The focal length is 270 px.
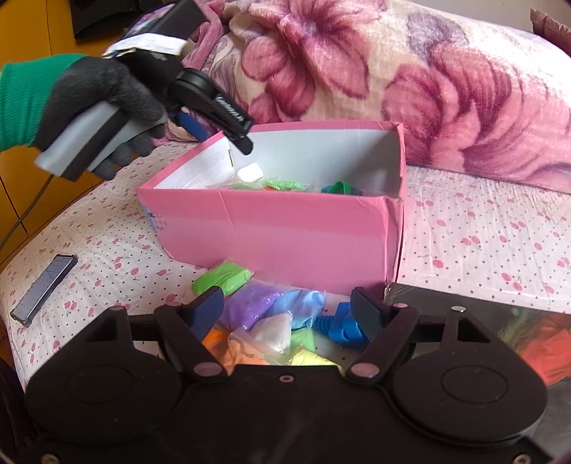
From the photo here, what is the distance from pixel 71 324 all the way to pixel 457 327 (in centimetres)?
35.5

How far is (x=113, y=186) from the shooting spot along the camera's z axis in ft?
1.829

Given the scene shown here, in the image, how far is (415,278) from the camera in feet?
0.736

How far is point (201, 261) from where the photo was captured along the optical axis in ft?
0.903

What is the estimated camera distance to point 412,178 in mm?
366

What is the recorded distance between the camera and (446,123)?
351 millimetres

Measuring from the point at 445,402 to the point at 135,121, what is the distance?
0.257 metres

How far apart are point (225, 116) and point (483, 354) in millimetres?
257

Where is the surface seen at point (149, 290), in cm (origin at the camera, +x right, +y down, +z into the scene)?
(-15.2, 6.5, 26.2)

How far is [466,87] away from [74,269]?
67.7cm

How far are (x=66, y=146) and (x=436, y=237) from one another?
37.1 cm

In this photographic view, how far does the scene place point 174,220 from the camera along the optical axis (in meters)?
0.255

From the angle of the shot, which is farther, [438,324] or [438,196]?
[438,196]

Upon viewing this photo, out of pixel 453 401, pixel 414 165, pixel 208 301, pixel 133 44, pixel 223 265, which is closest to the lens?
pixel 453 401

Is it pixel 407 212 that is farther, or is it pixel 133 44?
pixel 407 212

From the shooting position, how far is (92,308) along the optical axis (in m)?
0.244

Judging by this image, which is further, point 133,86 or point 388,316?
point 133,86

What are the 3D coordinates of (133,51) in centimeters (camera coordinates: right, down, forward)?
(-12.8, -14.9, 15.5)

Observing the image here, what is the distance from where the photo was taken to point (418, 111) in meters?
0.363

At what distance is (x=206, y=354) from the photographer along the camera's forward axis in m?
0.062

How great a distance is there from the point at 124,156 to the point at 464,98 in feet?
1.540

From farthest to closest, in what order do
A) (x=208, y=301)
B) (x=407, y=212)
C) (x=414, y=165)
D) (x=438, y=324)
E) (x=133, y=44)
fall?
(x=414, y=165), (x=407, y=212), (x=133, y=44), (x=208, y=301), (x=438, y=324)

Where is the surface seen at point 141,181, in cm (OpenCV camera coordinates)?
(-33.2, -11.3, 53.3)
